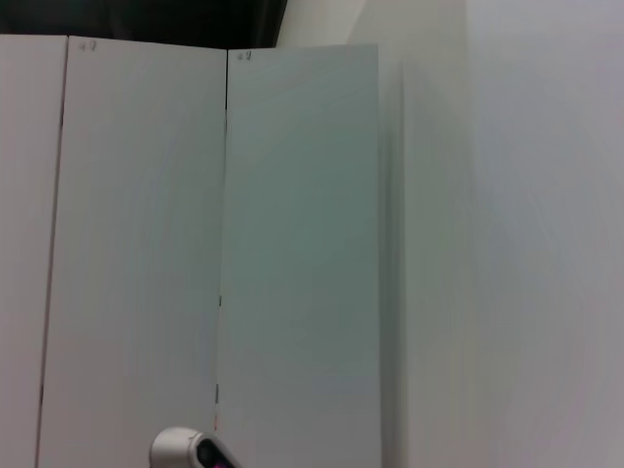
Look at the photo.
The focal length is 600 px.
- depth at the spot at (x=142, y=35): 4.49 metres.
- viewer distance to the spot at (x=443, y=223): 1.06 metres.
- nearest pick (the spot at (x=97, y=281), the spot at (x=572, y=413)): The spot at (x=572, y=413).
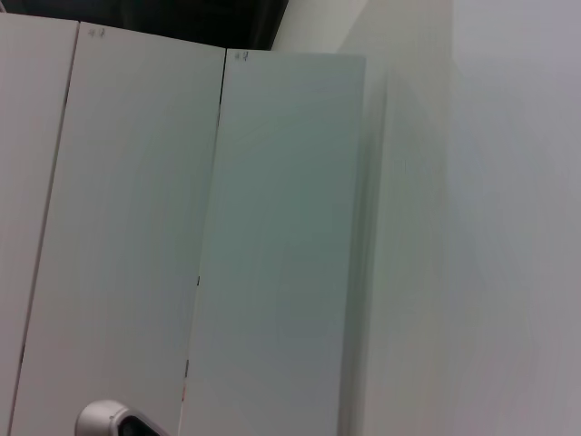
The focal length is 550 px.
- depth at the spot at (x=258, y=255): 1.35 metres.
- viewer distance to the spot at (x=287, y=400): 1.29 metres.
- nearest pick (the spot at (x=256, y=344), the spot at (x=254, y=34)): The spot at (x=256, y=344).
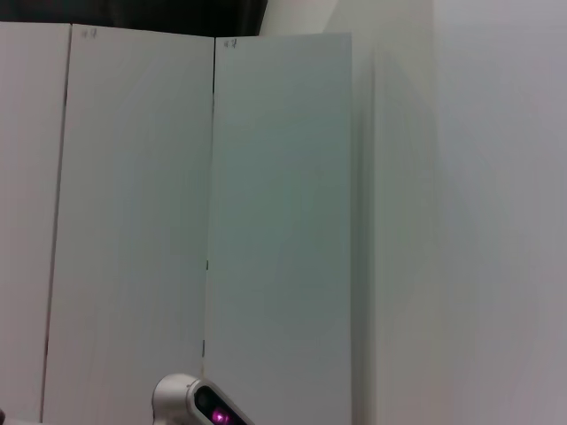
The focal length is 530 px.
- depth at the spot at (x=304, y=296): 1.34 metres.
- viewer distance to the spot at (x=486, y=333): 0.76 metres.
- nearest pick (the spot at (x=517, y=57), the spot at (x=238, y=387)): The spot at (x=517, y=57).
